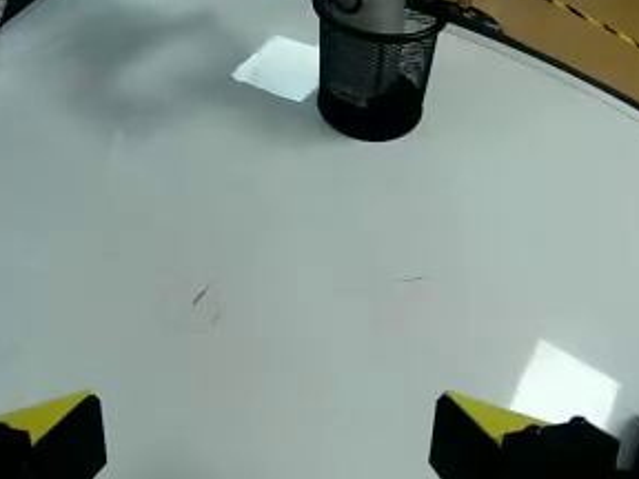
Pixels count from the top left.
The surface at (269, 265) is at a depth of 11.2 inches.
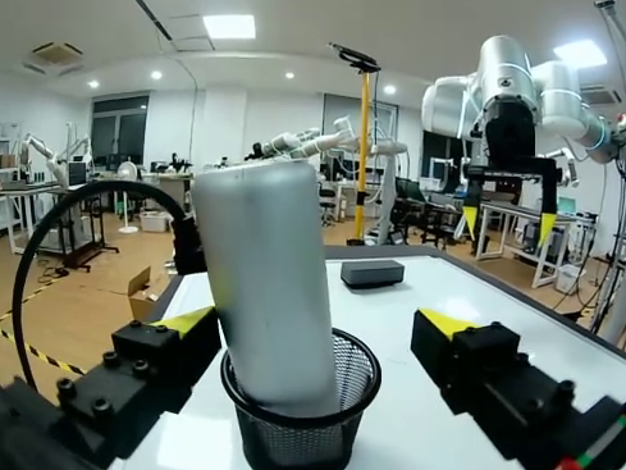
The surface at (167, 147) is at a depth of 180.2 inches.
